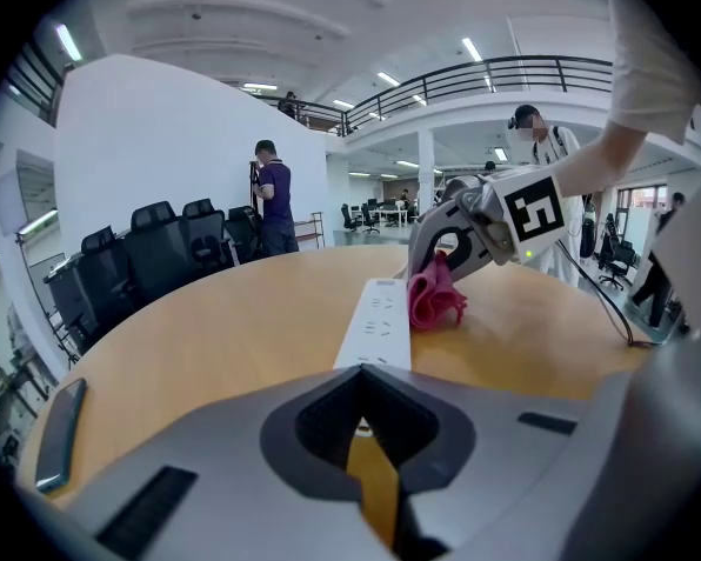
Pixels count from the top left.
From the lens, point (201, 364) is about 161 mm away.
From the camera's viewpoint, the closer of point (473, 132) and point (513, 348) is point (513, 348).
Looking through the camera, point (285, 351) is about 182 mm away.
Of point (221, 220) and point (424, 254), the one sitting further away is point (221, 220).
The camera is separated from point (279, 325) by 225 mm.
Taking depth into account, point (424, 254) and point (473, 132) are 4961 mm apart.
